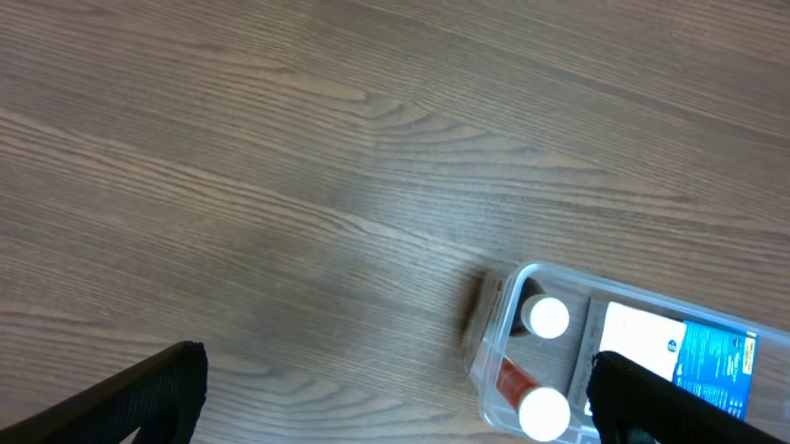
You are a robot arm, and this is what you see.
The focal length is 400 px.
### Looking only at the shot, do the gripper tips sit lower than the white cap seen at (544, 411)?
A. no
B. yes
A. no

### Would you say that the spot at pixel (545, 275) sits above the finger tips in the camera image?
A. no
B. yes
B. yes

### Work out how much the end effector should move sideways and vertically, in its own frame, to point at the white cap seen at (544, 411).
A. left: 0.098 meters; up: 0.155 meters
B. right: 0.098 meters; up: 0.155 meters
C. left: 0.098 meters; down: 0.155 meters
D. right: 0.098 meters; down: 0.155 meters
D. right: 0.098 meters; down: 0.155 meters

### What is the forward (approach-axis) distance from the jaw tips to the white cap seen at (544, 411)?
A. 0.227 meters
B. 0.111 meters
B. 0.111 meters

